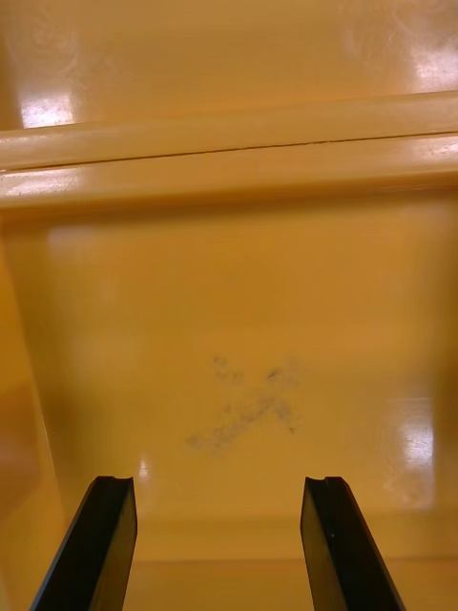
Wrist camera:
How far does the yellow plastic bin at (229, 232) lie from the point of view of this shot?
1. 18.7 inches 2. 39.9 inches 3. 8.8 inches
3. 8.8 inches
